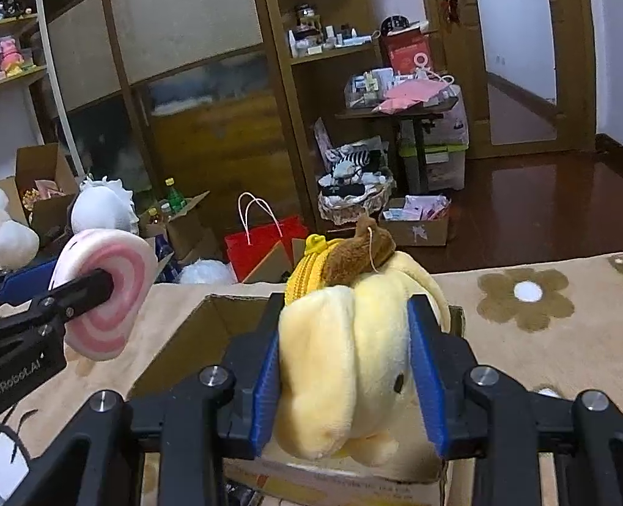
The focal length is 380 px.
The photo places the point at (525, 417) at a depth of 6.3 centimeters.
The camera sees the point at (235, 194) at a depth of 161.7 centimeters.
From the lens, the point at (357, 325) is about 11.6 centimeters away.
The point at (188, 145) is at a depth of 154.4 centimeters.
The z-distance from the camera to the point at (258, 266) is 93.0 centimeters.
The vector from the point at (235, 194) to the point at (596, 248) has a length of 147.7 centimeters.
